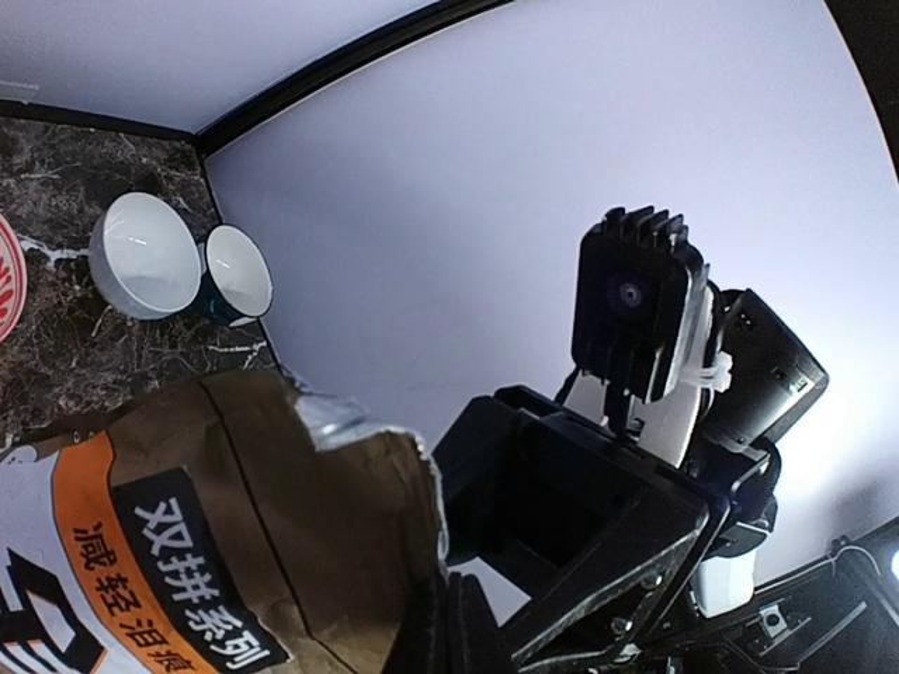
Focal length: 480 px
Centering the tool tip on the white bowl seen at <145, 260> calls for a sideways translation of twenty-eight centimetres left.
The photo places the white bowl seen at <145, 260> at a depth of forty centimetres.
